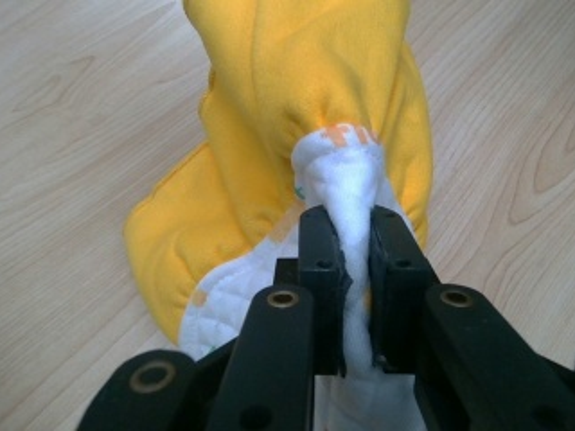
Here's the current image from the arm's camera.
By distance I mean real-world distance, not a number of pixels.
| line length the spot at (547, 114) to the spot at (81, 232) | 29.3 cm |
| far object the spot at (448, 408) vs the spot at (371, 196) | the spot at (371, 196) |
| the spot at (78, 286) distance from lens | 20.9 cm |
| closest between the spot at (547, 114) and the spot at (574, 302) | the spot at (574, 302) |
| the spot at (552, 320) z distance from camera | 19.5 cm |
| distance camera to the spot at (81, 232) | 22.0 cm |
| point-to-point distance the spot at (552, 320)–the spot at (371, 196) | 16.3 cm |
